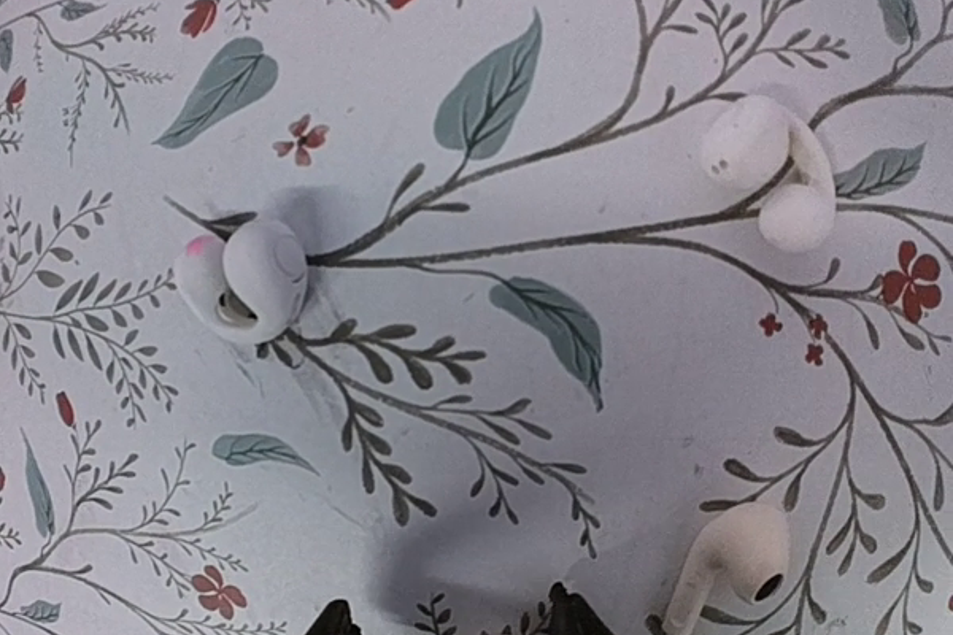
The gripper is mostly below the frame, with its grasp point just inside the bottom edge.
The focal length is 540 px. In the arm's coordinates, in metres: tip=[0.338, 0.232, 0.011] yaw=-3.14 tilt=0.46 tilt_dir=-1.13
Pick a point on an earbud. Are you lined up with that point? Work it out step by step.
Earbud: at (742, 546)
Spot straight below the gripper: (458, 609)
Offset right in the picture: about 0.050 m
Offset up in the picture: about 0.019 m
Picture right, in the arm's axes = (cos(yaw), sin(yaw)) = (cos(-3.14), sin(-3.14)) = (-1.000, -0.002)
Picture up, in the arm's axes = (-sin(yaw), cos(yaw)) = (0.002, -1.000)
Move = offset right * picture right + offset up * picture up = 0.050 * (-1.000, -0.002) + 0.019 * (0.002, -1.000) = (-0.050, -0.019) m
Target = tip + move = (0.338, 0.232) + (-0.050, -0.019) = (0.288, 0.213) m
Length of the move = sqrt((-0.050)^2 + (-0.019)^2) = 0.053 m
Lined up (within 0.02 m)? 0.053 >= 0.02, so no
